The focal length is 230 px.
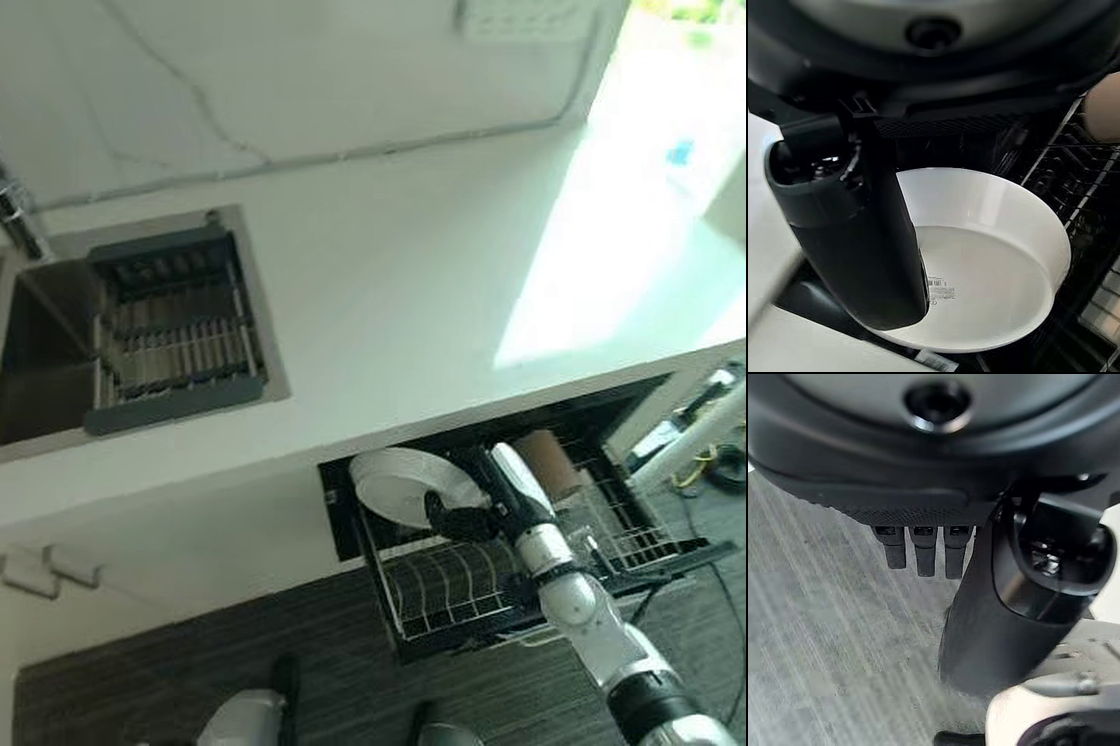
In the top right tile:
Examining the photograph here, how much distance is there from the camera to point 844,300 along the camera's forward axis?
7.6cm

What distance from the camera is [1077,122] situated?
311 millimetres

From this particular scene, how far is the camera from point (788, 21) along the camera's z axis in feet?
0.127

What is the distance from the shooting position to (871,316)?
82 mm

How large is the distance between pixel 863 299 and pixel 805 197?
0.044 metres

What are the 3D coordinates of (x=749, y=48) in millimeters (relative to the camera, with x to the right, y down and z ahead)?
(-36, -27, 44)

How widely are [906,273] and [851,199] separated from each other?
34 millimetres

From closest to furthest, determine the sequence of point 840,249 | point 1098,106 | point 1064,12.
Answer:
1. point 1064,12
2. point 840,249
3. point 1098,106

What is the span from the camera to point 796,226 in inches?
2.27

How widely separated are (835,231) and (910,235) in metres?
0.026

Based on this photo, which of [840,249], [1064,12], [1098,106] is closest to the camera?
[1064,12]

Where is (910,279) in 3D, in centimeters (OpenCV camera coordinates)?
(-0.8, 3.1, 7.6)

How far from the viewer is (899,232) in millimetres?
68

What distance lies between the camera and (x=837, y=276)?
69 mm

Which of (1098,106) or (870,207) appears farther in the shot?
(1098,106)

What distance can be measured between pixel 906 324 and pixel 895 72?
3.47 inches

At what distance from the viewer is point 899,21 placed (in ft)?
0.128

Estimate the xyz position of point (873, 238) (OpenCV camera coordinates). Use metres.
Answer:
(-0.016, 0.014, 0.062)

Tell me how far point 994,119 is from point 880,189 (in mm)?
43

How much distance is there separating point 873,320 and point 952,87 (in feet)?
0.269

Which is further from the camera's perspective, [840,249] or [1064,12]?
[840,249]

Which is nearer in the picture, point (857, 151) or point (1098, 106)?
point (857, 151)

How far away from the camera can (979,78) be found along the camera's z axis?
0.159 feet
